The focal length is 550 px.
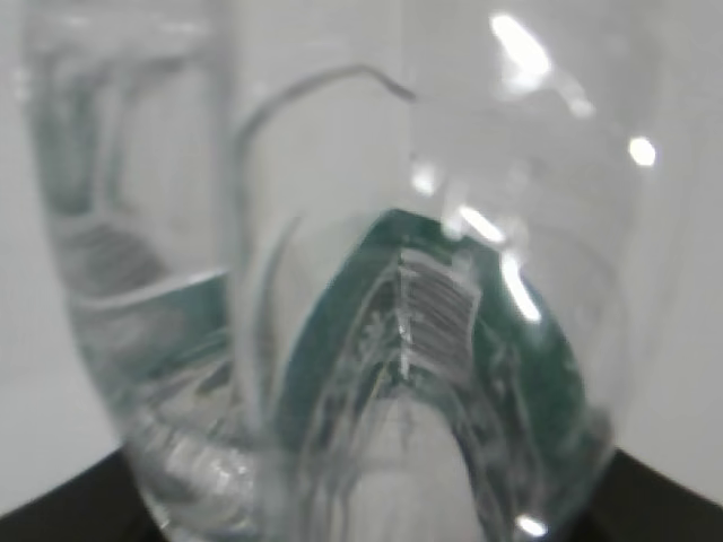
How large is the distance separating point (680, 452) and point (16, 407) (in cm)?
35.7

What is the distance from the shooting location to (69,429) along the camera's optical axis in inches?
12.00

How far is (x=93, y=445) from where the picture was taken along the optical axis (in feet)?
1.06

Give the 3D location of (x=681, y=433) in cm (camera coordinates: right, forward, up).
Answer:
(18.4, 32.4, -10.5)

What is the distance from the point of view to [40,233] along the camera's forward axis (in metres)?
0.28

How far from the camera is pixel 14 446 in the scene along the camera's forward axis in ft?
0.88

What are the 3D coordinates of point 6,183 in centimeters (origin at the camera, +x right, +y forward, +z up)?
(-16.4, 25.6, 3.1)

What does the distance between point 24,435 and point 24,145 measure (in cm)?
14.2

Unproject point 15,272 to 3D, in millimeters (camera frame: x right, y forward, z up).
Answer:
(-164, 264, -10)

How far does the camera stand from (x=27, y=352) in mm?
273

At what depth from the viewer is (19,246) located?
26.5 centimetres

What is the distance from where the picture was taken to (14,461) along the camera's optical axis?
0.886 feet

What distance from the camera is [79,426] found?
311 mm

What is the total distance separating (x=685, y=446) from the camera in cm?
32.3
